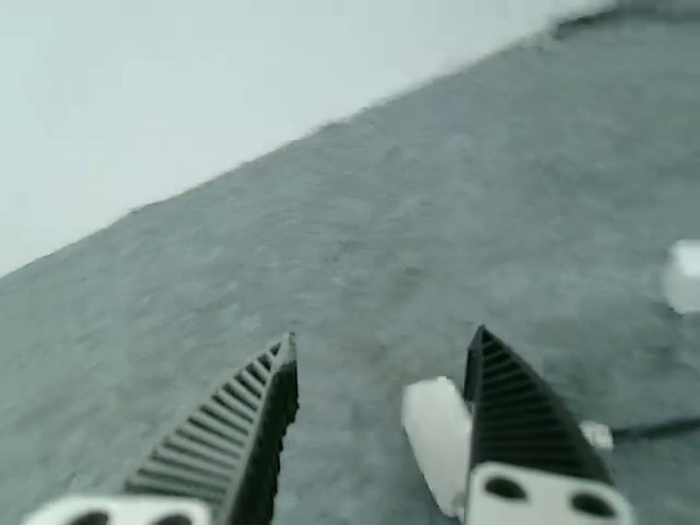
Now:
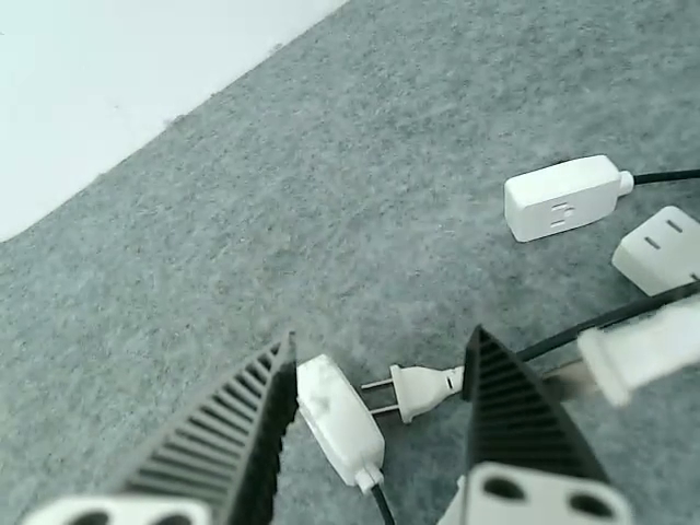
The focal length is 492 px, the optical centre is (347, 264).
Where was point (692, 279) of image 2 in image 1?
out of view
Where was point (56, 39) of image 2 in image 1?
[246, 36]
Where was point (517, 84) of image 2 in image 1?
[696, 154]
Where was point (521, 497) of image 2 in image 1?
on the gripper
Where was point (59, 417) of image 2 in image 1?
[170, 372]
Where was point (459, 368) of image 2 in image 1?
[588, 432]
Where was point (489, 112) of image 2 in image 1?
[660, 175]
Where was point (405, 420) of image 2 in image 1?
hidden
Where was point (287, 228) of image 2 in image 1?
[415, 248]
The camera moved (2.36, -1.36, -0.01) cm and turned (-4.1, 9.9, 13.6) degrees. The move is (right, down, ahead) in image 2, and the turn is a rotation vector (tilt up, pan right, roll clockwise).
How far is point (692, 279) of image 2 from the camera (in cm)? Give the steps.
In image 1: out of view, so can't triangulate
Depth by eye ≈ 18.9 cm
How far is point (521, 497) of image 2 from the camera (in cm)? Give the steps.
In image 1: it moves with the camera, so can't triangulate
Depth by eye ≈ 6.9 cm
